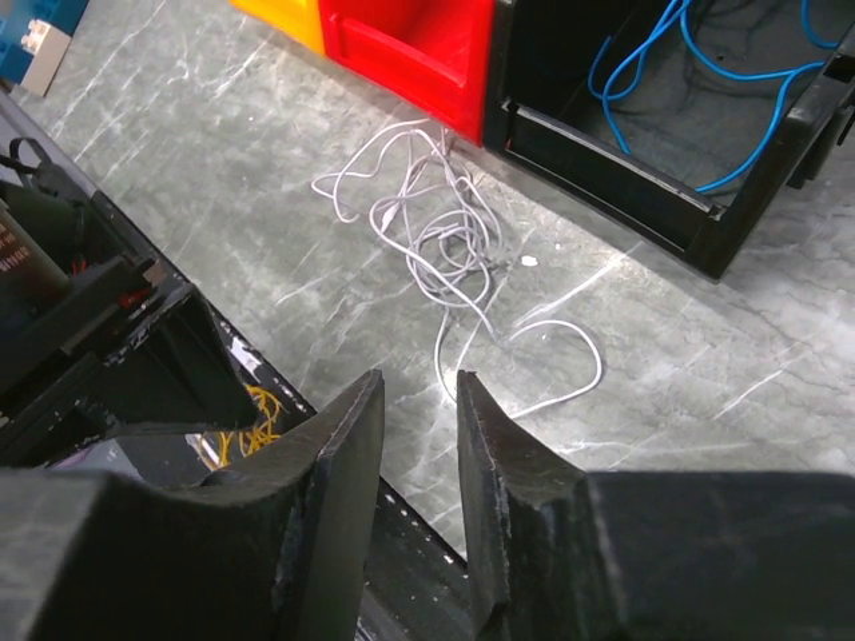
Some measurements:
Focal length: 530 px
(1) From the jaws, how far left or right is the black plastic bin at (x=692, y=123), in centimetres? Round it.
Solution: right 12
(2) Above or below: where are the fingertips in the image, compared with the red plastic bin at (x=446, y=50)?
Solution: below
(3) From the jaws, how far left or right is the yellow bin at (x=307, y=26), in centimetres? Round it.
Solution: left 7
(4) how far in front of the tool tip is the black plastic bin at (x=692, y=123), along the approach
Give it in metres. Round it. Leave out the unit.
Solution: 0.13
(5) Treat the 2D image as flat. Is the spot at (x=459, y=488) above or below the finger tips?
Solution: below
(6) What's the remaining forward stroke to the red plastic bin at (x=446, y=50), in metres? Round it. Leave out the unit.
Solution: 0.23
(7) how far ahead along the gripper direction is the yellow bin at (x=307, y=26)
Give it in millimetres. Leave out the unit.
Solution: 233
